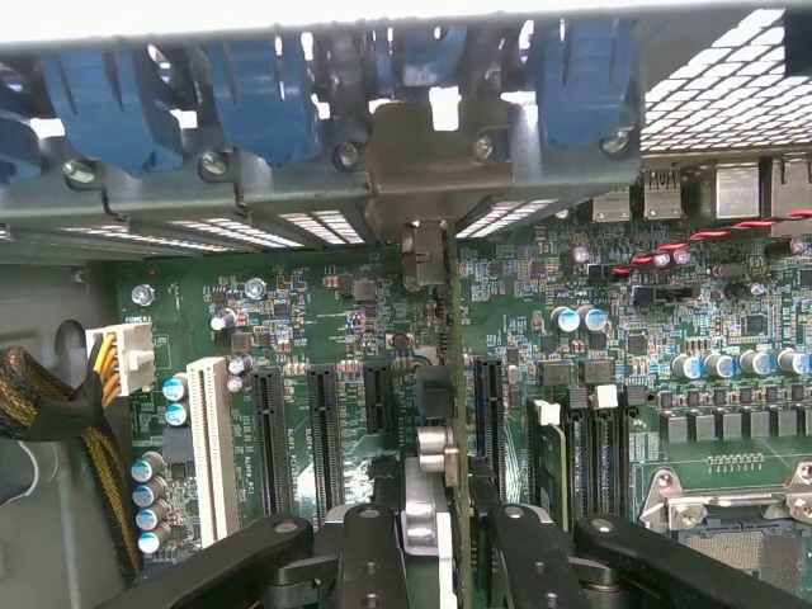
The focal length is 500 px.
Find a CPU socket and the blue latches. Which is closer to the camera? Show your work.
CPU socket: at (747, 506), depth ≈ 18.9 cm
Blue latches: at (253, 90), depth ≈ 6.2 cm
Compare the depths: 6.2 < 18.9
Closer to the camera: blue latches
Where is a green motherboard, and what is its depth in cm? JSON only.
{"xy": [317, 312], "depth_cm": 18.4}
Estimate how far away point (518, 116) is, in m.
0.075
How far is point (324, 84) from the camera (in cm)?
7.1
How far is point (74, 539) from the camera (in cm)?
16.4
